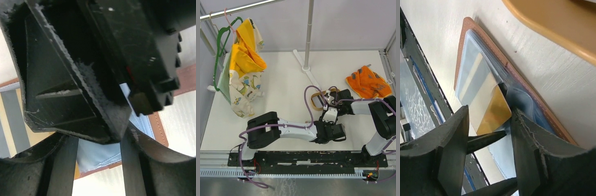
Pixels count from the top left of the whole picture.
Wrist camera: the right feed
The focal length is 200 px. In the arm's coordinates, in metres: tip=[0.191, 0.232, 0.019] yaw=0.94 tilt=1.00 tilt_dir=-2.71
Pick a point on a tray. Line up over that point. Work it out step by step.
Tray: at (591, 36)
Going straight down, the gripper lands at: (494, 107)
Error right in the image ≈ 0.075 m
Error up in the image ≈ 0.070 m
Image right, in the arm's axes = (cos(yaw), sin(yaw)) = (cos(0.94), sin(0.94)) = (0.590, 0.808)
Image up, in the arm's axes = (-sin(yaw), cos(yaw)) = (-0.808, 0.590)
Move = error right × image right + error up × image up = 0.075 × (0.590, 0.808) + 0.070 × (-0.808, 0.590) = (-0.012, 0.102) m
Target = tip + move = (0.191, 0.232) + (-0.012, 0.102) = (0.179, 0.334) m
Length of the move = √((-0.012)² + 0.102²) = 0.103 m
Lined up already (within 0.02 m)? 0.103 ≥ 0.02, so no
